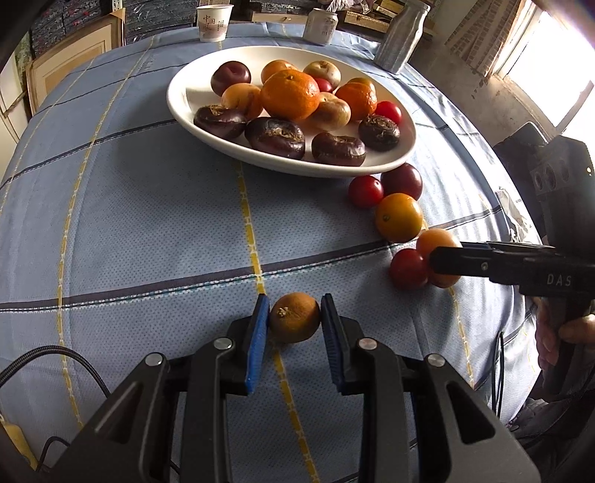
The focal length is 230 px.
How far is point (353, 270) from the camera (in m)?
0.15
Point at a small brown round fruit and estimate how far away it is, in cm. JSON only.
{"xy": [294, 319], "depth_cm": 10.7}
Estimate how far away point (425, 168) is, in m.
0.23
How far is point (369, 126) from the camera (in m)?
0.18
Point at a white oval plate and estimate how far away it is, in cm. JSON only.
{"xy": [193, 77], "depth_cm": 17.6}
